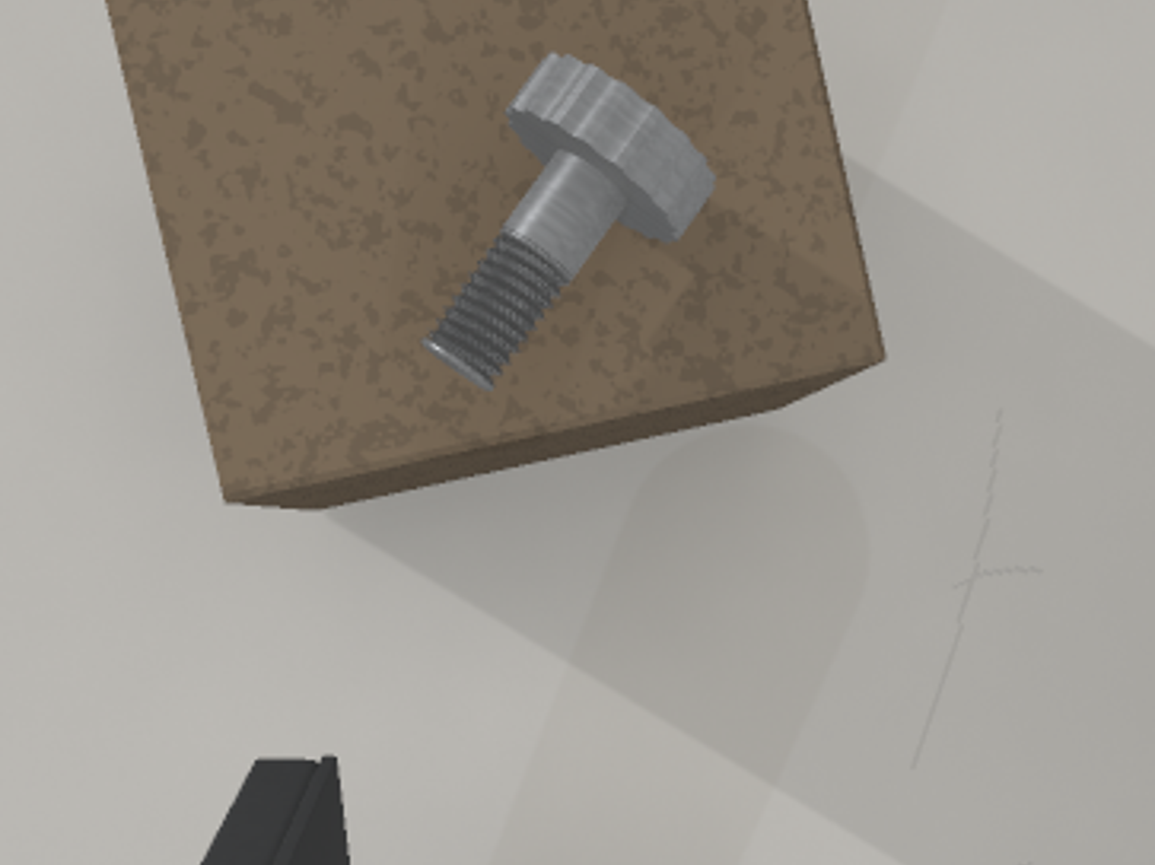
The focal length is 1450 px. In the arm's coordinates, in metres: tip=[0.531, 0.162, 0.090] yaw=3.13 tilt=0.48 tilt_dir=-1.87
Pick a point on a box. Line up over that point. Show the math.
Box: pixel (408, 163)
Spot straight below the gripper: (708, 721)
Error right in the picture ~ -0.039 m
Error up in the picture ~ 0.062 m
Picture right, in the arm's axes = (cos(yaw), sin(yaw)) = (cos(3.13), sin(3.13)) = (-1.000, 0.012)
Picture up, in the arm's axes = (-sin(yaw), cos(yaw)) = (-0.012, -1.000)
Move = error right * picture right + error up * picture up = -0.039 * (-1.000, 0.012) + 0.062 * (-0.012, -1.000) = (0.038, -0.062) m
Target = tip + move = (0.531, 0.162) + (0.038, -0.062) = (0.569, 0.100) m
Length of the move = sqrt(0.038**2 + (-0.062)**2) = 0.073 m
Lined up before moving (within 0.02 m)? 0.073 >= 0.02, so no
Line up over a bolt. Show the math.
Bolt: pixel (571, 205)
Spot straight below the gripper: (708, 721)
Error right in the picture ~ -0.024 m
Error up in the picture ~ 0.056 m
Picture right, in the arm's axes = (cos(yaw), sin(yaw)) = (cos(3.13), sin(3.13)) = (-1.000, 0.012)
Picture up, in the arm's axes = (-sin(yaw), cos(yaw)) = (-0.012, -1.000)
Move = error right * picture right + error up * picture up = -0.024 * (-1.000, 0.012) + 0.056 * (-0.012, -1.000) = (0.023, -0.056) m
Target = tip + move = (0.531, 0.162) + (0.023, -0.056) = (0.554, 0.106) m
Length of the move = sqrt(0.023**2 + (-0.056)**2) = 0.061 m
Lined up before moving (within 0.02 m)? 0.061 >= 0.02, so no
